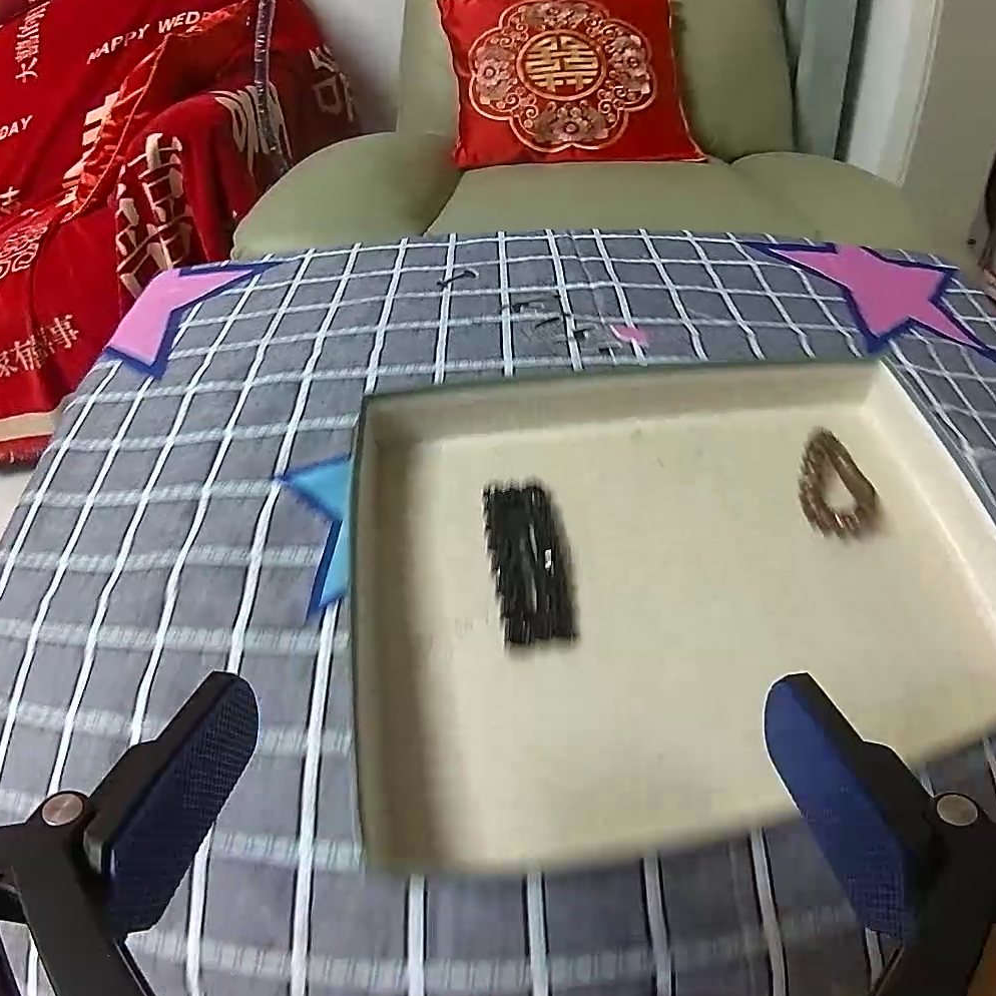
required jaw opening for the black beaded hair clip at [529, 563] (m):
0.034
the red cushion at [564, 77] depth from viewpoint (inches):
32.2
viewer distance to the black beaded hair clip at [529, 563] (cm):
24.6
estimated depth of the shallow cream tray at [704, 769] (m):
0.196
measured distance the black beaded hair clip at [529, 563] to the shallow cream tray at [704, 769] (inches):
4.1
